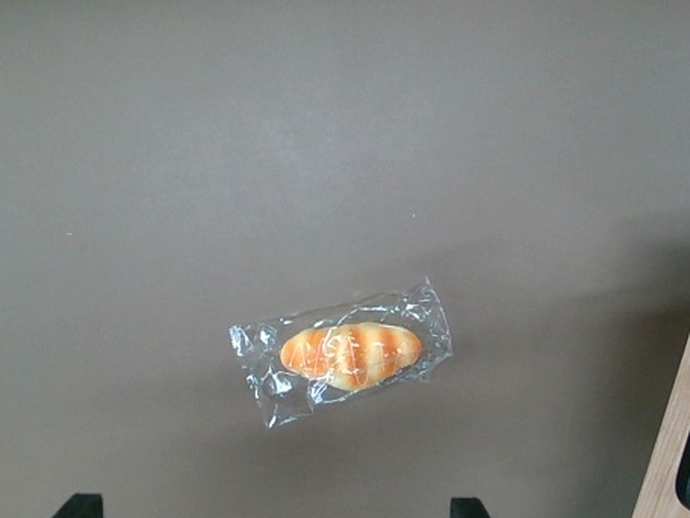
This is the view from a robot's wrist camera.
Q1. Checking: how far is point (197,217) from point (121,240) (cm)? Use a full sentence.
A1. Measured point to point, point (197,217) and point (121,240) are 7.6 cm apart.

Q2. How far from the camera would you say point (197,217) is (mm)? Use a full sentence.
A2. Measured from the camera, point (197,217) is 557 mm away.

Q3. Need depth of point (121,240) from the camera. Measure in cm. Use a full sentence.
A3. The distance from the camera to point (121,240) is 55.5 cm.

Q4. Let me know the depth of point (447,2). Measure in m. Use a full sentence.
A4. Relative to the camera, point (447,2) sits at a depth of 0.561 m.

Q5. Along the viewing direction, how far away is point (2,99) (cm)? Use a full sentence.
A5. Point (2,99) lies at roughly 54.3 cm from the camera.

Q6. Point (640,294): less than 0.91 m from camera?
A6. yep

